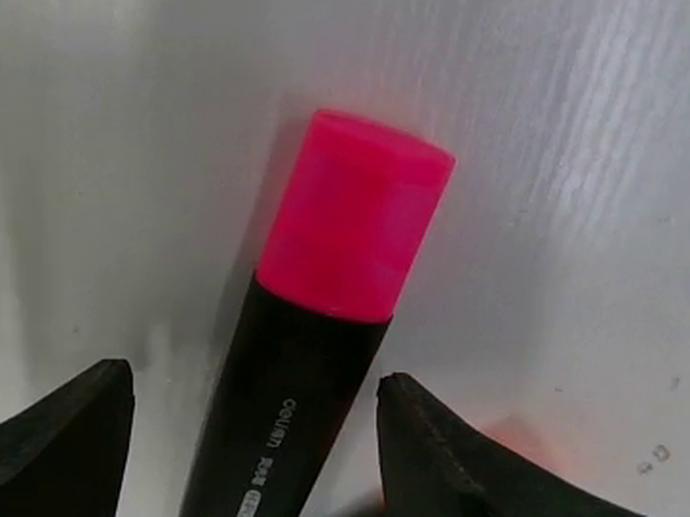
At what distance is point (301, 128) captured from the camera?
0.137 m

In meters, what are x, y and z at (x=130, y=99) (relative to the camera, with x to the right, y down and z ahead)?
(-0.038, -0.028, 0.131)

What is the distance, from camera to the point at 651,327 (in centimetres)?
16.0

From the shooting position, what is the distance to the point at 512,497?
0.083 metres

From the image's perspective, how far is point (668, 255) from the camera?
0.154 meters

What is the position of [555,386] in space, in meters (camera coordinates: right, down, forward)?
(0.045, 0.028, 0.163)

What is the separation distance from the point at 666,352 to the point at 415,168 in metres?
0.075

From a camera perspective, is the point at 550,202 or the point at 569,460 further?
the point at 569,460

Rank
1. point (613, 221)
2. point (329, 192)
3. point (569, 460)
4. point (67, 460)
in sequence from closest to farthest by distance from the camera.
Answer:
point (67, 460) < point (329, 192) < point (613, 221) < point (569, 460)

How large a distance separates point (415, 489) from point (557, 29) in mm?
82

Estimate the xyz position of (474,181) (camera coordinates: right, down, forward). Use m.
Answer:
(0.024, -0.014, 0.144)

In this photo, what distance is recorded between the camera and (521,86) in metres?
0.138

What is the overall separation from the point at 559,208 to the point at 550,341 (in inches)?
1.15

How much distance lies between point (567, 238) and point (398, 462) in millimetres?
58

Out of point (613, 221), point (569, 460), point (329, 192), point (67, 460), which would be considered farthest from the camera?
point (569, 460)

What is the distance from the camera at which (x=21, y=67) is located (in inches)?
5.01

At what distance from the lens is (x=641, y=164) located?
0.146 m

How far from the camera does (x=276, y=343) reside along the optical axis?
13.8 centimetres

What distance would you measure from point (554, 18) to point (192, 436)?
10.9cm

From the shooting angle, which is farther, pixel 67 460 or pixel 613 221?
pixel 613 221

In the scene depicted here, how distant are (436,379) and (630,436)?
1.88 inches

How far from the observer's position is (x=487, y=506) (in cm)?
7.9

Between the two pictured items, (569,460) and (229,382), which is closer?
(229,382)
